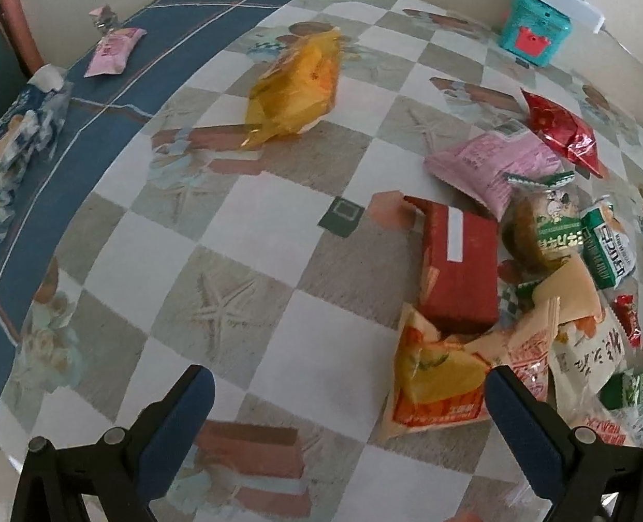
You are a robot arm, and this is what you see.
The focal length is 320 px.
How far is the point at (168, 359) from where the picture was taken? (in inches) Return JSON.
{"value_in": 6.1}
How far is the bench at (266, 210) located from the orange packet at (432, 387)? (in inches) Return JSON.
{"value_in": 5.3}
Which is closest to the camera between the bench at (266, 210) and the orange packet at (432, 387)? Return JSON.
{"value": "orange packet"}
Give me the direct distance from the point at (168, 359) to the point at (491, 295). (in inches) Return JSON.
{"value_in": 6.9}
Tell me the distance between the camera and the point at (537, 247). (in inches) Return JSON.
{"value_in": 6.2}
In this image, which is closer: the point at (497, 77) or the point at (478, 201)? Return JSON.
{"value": "point at (478, 201)"}
